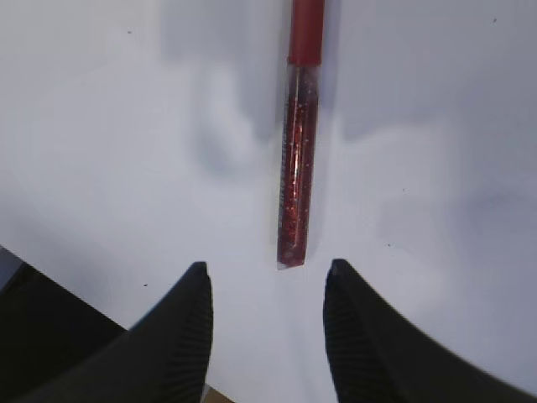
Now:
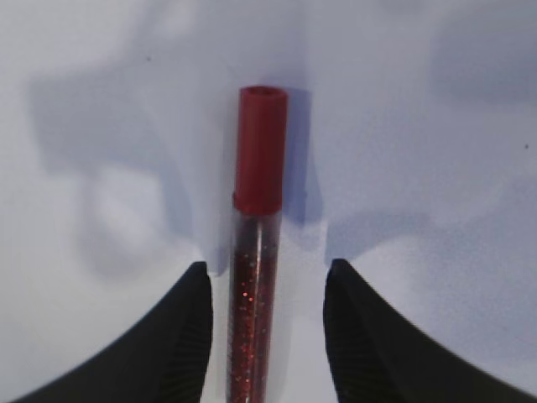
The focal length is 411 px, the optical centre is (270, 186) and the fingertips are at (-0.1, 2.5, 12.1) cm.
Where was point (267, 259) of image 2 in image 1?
[310, 104]
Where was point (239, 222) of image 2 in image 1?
[292, 73]
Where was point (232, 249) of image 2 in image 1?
[286, 97]
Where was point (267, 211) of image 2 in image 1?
[311, 62]
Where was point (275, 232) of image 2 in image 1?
[316, 83]
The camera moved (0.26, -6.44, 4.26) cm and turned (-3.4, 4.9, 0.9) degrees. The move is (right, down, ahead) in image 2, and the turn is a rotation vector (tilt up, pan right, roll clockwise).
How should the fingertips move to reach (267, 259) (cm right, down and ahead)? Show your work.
In image 1: (310, 104)
Lens distortion: small
With the camera's turn undone = (310, 104) rotated by (3.4, -4.9, -0.9) degrees = (274, 78)
Shift in y = 78 − 259 = -181 px
Pixels from centre = 78 − 186 = -108 px
Depth = (focal length × move down − pixels from centre × move ahead) ÷ shift = (411 × (-6.44) − (-108) × 4.26) ÷ (-181) = (-2646.84 − (-460.08)) ÷ (-181) = -2186.76 ÷ (-181) = 12.1 cm
Right of the camera = (x − centre x) × depth ÷ focal length = (267 − 270) × 12.1 ÷ 411 = -0.1 cm
Down from the camera = (y − centre y) × depth ÷ focal length = (259 − 186) × 12.1 ÷ 411 = 2.1 cm
Offset = (right, down, depth) − fingertips = (-0.1, 2.1, 12.1) − (-0.1, 2.5, 12.1) = (0.0, -0.4, 0.0) cm
Between the fingers? yes
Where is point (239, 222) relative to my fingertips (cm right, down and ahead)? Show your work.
In image 1: (292, 73)
Lens distortion: small
With the camera's turn undone = (292, 73) rotated by (3.4, -4.9, -0.9) degrees = (255, 46)
Shift in y = 46 − 222 = -176 px
Pixels from centre = 46 − 186 = -140 px
Depth = (focal length × move down − pixels from centre × move ahead) ÷ shift = (411 × (-6.44) − (-140) × 4.26) ÷ (-176) = (-2646.84 − (-596.4)) ÷ (-176) = -2050.44 ÷ (-176) = 11.7 cm
Right of the camera = (x − centre x) × depth ÷ focal length = (239 − 270) × 11.7 ÷ 411 = -0.9 cm
Down from the camera = (y − centre y) × depth ÷ focal length = (222 − 186) × 11.7 ÷ 411 = 1.0 cm
Offset = (right, down, depth) − fingertips = (-0.9, 1.0, 11.7) − (-0.1, 2.5, 12.1) = (-0.8, -1.5, -0.4) cm
Between the fingers? maybe
